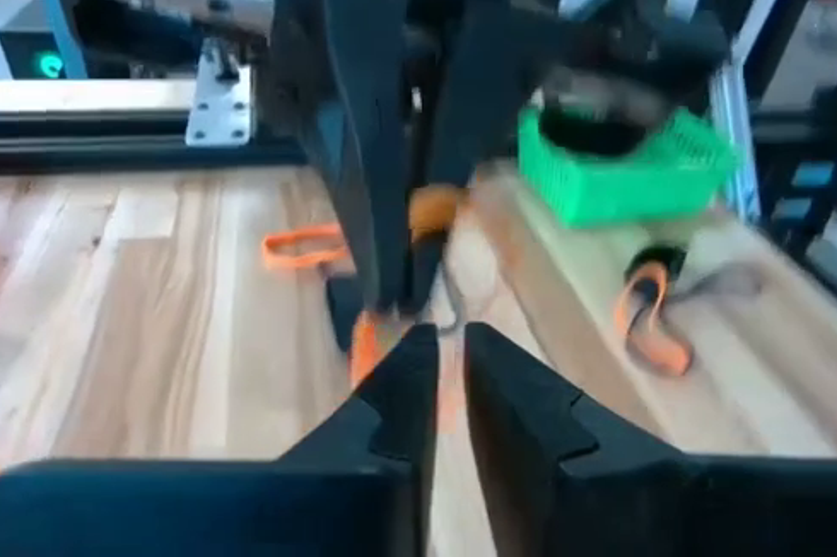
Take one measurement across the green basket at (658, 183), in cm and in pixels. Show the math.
Real size ≈ 16.0 cm
Opposite edges: (521, 168), (735, 168)
Size in the image = 735 - 521 = 214 px
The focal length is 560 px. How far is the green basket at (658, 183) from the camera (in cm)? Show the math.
Depth = focal length × real size / size in the image = 560 × 16.0 / 214 = 41.9 cm
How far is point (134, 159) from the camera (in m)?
0.437
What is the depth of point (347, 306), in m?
0.317
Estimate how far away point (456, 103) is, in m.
0.135
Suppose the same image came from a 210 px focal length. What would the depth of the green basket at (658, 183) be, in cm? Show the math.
Depth = focal length × real size / size in the image = 210 × 16.0 / 214 = 15.7 cm
